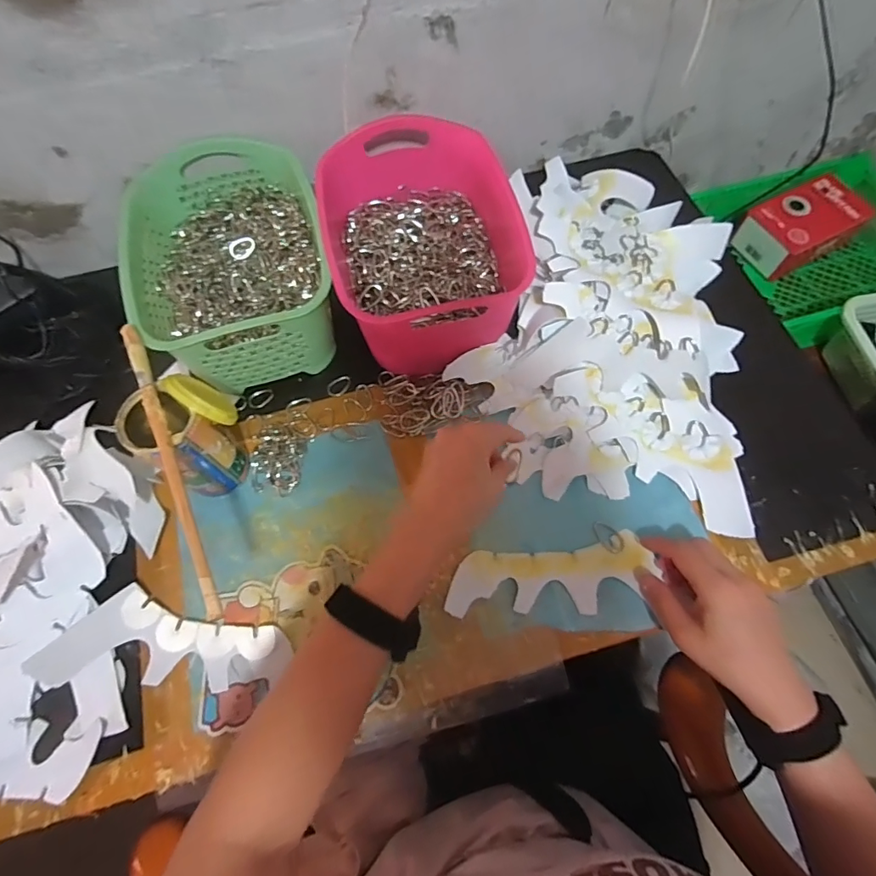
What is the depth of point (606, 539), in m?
0.46
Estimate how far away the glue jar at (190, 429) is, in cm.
44.7
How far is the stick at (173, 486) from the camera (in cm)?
38.0
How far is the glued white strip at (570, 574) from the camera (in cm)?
45.0
